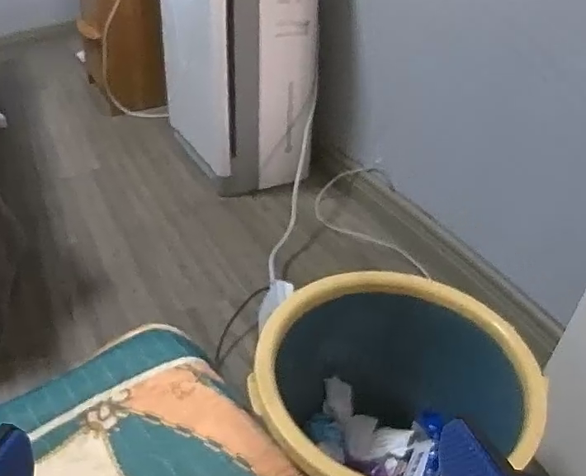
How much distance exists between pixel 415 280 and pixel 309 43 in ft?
2.286

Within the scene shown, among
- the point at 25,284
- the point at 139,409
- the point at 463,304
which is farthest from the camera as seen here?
the point at 25,284

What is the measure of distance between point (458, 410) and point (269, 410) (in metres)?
0.255

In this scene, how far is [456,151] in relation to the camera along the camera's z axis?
2.844 ft

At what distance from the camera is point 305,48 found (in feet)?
3.392

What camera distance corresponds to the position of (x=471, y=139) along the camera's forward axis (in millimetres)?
825

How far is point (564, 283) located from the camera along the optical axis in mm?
717

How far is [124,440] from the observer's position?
14.29 inches

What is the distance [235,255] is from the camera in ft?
3.169

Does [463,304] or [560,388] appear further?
[560,388]

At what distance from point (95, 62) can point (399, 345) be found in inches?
59.29

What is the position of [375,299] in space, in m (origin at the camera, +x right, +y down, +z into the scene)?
(0.085, 0.062, 0.512)

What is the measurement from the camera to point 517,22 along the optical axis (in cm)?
66.3

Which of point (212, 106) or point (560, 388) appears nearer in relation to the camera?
point (560, 388)

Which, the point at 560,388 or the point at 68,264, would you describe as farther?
the point at 68,264

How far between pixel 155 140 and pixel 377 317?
104.8 centimetres

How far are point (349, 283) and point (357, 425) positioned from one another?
0.603ft

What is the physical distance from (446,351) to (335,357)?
0.120 m

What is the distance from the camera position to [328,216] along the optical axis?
1092 mm

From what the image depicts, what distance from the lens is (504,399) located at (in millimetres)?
437

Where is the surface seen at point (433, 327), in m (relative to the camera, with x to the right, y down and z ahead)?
(0.149, 0.091, 0.514)

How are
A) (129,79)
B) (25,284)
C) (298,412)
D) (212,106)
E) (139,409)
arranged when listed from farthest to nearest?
1. (129,79)
2. (212,106)
3. (25,284)
4. (298,412)
5. (139,409)

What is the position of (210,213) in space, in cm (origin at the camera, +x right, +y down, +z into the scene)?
(-17.7, -5.4, 108.0)
